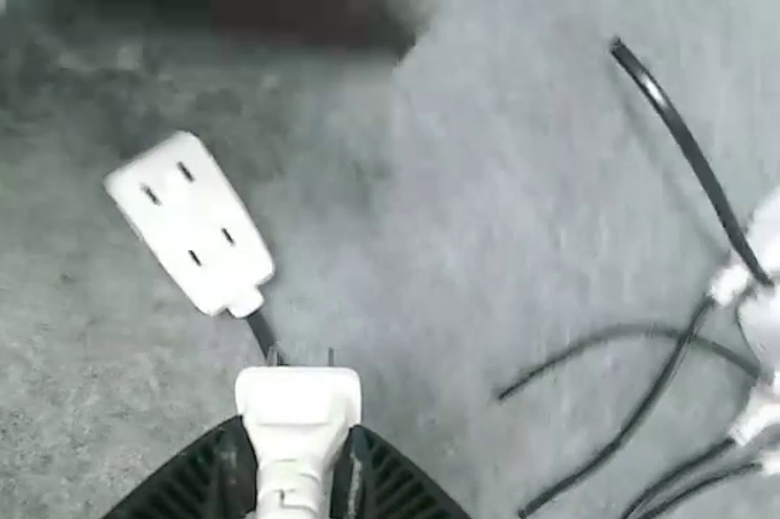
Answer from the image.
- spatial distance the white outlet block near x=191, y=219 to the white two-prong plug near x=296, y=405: 0.09m.
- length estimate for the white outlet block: 0.06m.
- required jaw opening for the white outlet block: 0.03m.
